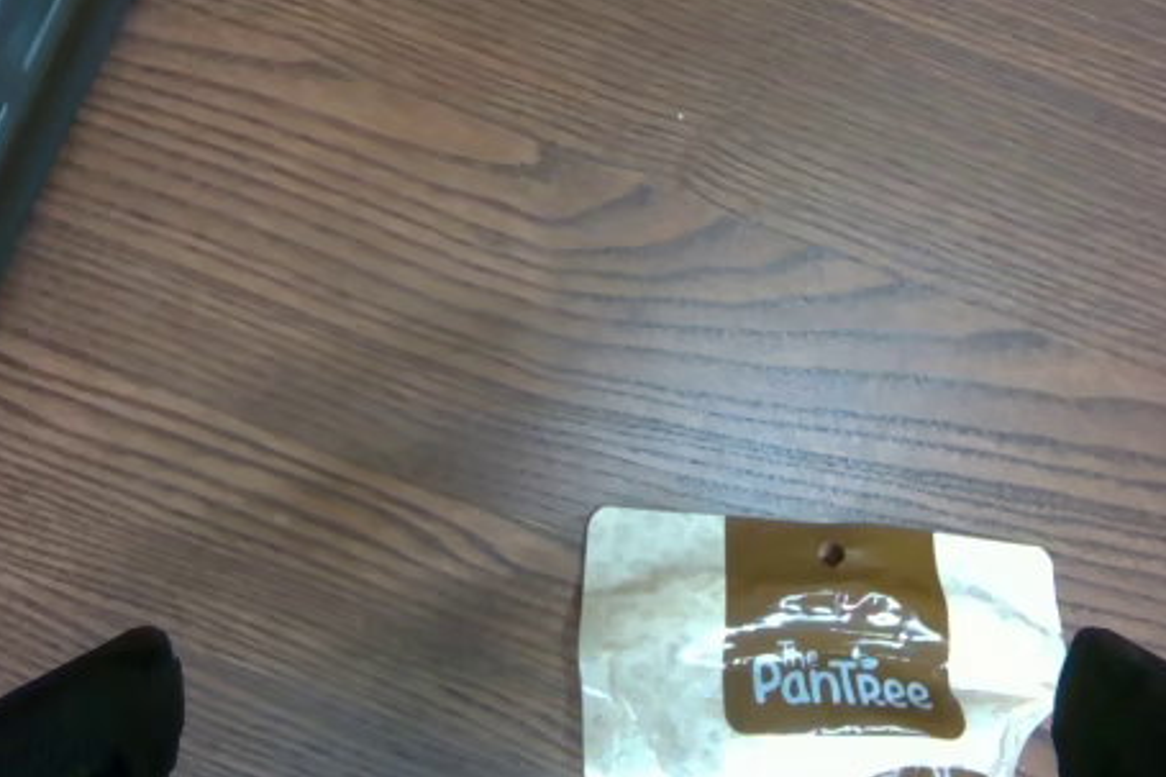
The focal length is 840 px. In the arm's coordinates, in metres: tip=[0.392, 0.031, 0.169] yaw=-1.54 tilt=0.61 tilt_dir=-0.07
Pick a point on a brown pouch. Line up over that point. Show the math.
Brown pouch: pixel (821, 660)
Spot straight below the gripper: (560, 565)
Error right in the image ≈ 0.077 m
Error up in the image ≈ -0.026 m
Image right, in the arm's axes = (cos(yaw), sin(yaw)) = (cos(-1.54), sin(-1.54)) = (0.031, -1.000)
Image up, in the arm's axes = (-sin(yaw), cos(yaw)) = (1.000, 0.031)
Move = error right · image right + error up · image up = 0.077 · (0.031, -1.000) + (-0.026) · (1.000, 0.031) = (-0.024, -0.078) m
New position = tip + move = (0.392, 0.031) + (-0.024, -0.078) = (0.368, -0.047) m
Distance to move = √((-0.024)² + (-0.078)²) = 0.082 m
Lined up before moving (within 0.02 m)? 0.082 ≥ 0.02, so no
